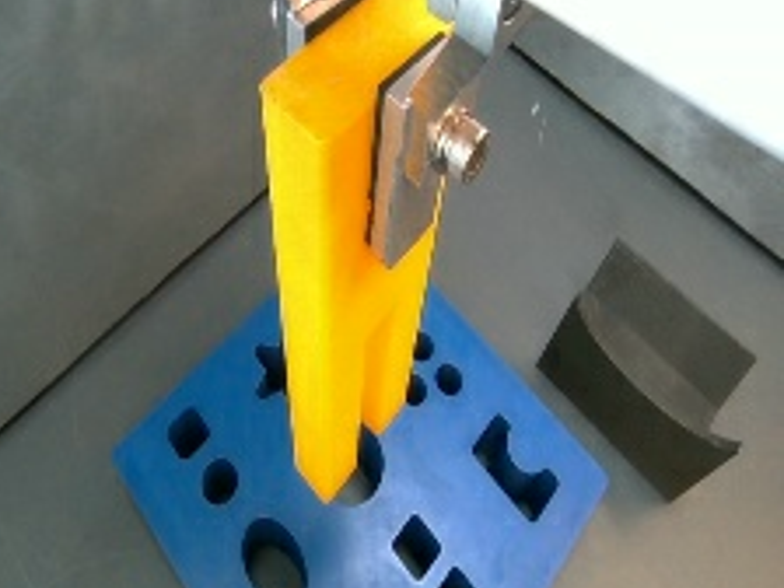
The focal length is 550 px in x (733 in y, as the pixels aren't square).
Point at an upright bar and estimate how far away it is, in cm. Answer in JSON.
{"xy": [344, 239], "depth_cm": 13.7}
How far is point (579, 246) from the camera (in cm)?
49.4
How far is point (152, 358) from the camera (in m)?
0.43
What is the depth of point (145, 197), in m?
0.43
